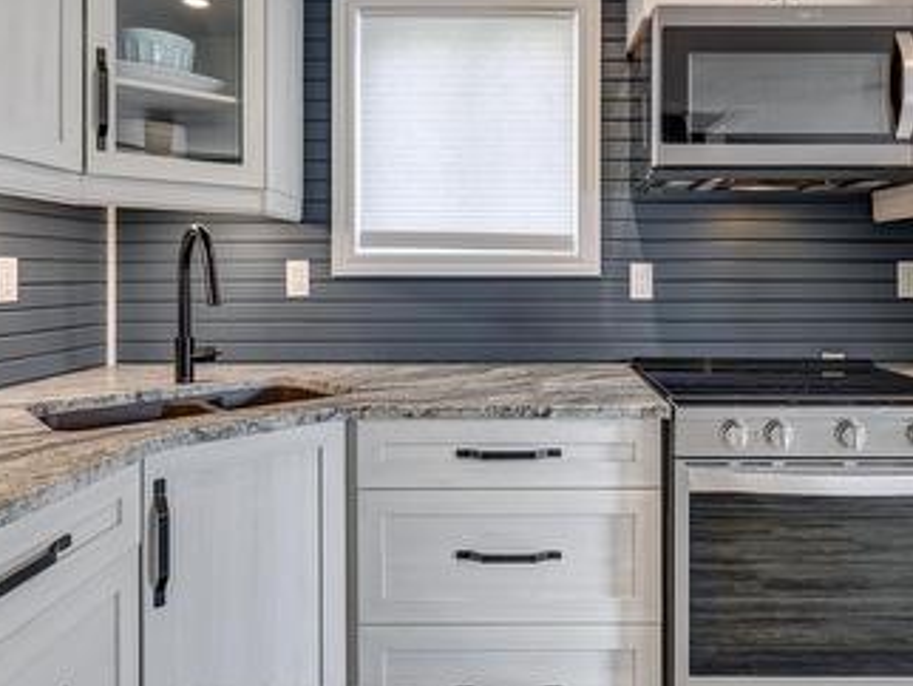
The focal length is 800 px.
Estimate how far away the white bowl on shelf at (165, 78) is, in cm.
203.1
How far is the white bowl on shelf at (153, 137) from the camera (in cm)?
201.2
